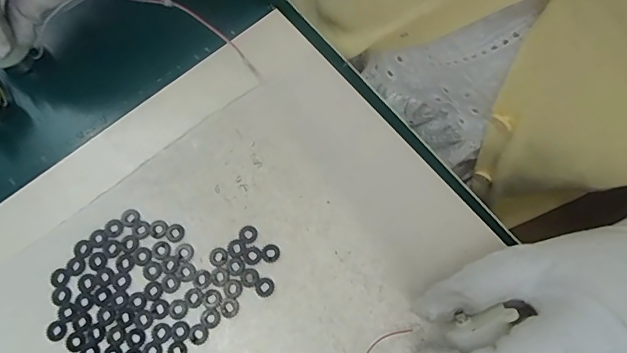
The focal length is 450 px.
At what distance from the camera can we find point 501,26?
0.208m

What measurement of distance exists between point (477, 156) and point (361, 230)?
0.297ft

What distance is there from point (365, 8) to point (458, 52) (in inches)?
2.20

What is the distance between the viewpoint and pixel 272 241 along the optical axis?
0.258 m

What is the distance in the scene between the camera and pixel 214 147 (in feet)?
0.906

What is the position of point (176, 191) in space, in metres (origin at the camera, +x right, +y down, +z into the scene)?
(-0.082, 0.009, 0.269)

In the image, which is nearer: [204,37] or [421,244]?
[421,244]

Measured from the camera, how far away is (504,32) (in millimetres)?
209

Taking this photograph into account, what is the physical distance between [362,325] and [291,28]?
0.632 ft

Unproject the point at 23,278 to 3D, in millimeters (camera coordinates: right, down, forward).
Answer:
(-165, 58, 254)

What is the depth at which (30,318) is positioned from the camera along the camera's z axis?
24.8 cm

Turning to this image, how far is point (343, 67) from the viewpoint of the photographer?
292 mm

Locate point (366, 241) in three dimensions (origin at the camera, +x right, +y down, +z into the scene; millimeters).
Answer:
(31, 37, 256)

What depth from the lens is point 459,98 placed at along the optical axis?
0.843 ft

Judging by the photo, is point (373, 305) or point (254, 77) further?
point (254, 77)

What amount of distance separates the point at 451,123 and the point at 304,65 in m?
0.100

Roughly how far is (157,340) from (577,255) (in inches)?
8.61

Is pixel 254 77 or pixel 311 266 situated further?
pixel 254 77

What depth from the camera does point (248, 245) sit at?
25.7cm

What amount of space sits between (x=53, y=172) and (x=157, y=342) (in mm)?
123

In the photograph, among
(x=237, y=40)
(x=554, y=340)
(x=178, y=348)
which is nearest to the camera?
(x=554, y=340)

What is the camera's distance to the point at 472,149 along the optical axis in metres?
0.279

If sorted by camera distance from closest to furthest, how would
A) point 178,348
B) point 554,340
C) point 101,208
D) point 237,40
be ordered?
point 554,340
point 178,348
point 101,208
point 237,40
